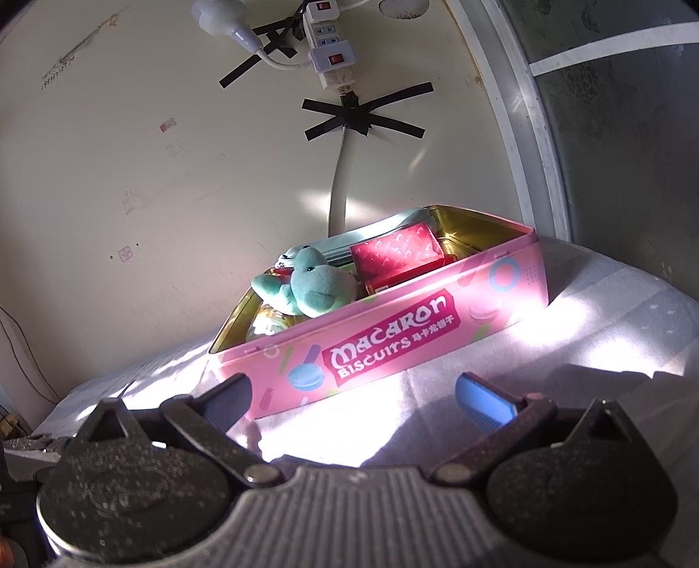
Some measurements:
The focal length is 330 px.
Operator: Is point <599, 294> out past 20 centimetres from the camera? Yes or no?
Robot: yes
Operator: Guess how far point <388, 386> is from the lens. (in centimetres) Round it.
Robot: Around 26 centimetres.
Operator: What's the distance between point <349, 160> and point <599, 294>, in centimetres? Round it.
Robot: Estimated: 43 centimetres.
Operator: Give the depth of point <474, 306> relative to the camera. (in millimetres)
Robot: Somewhere near 250 millimetres.
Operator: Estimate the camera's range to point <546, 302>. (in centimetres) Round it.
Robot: It's roughly 26 centimetres from the lens.
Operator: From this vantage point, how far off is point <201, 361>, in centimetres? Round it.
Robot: It's roughly 45 centimetres from the lens.
